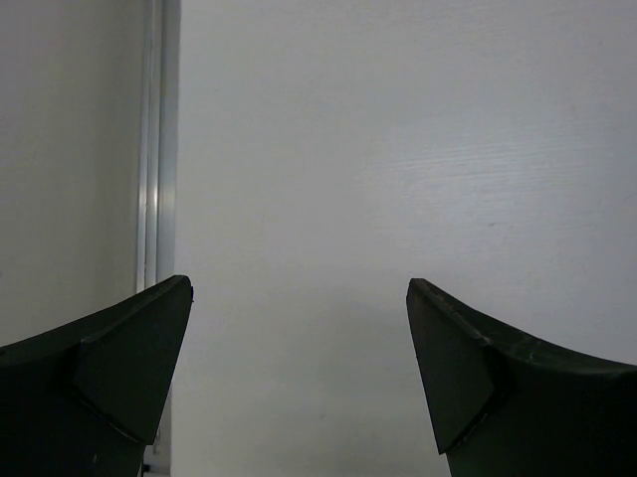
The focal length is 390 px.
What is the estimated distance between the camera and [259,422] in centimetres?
35.8

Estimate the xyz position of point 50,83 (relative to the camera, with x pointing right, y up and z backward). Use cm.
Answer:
(-25.6, 15.6, -37.9)

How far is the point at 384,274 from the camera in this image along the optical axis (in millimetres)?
340

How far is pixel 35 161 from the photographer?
1.181 ft

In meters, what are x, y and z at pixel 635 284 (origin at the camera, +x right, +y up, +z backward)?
(0.241, -0.032, -0.287)

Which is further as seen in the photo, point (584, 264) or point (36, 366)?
point (584, 264)

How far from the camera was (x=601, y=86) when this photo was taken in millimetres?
308

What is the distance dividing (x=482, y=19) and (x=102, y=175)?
0.415 meters

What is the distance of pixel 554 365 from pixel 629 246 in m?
0.300

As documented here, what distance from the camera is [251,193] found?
386mm

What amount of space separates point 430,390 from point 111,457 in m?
0.089

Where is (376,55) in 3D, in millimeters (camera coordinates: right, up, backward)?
(62, 176, -365)

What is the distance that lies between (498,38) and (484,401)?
0.353 meters

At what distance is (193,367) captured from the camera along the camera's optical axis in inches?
15.11

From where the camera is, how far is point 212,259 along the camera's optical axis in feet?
1.283

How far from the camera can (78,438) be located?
0.081m

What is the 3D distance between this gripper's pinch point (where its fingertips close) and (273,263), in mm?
224

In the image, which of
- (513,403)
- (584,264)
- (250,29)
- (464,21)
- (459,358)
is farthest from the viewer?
(250,29)

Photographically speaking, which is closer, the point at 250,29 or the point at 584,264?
the point at 584,264

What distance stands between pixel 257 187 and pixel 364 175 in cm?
10.6

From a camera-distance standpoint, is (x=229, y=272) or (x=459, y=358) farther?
(x=229, y=272)

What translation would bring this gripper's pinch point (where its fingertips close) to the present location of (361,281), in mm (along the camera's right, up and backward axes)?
(50, -18, -196)

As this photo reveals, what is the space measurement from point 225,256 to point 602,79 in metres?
0.357

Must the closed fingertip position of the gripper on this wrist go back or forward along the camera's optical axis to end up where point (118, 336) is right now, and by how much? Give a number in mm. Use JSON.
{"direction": "back", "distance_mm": 52}

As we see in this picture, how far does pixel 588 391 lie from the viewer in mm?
49

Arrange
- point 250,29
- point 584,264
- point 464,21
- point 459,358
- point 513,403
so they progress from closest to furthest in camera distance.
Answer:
point 513,403
point 459,358
point 584,264
point 464,21
point 250,29

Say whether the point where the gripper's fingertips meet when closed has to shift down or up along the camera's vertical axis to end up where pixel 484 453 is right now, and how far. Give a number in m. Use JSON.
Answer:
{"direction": "down", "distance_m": 0.028}
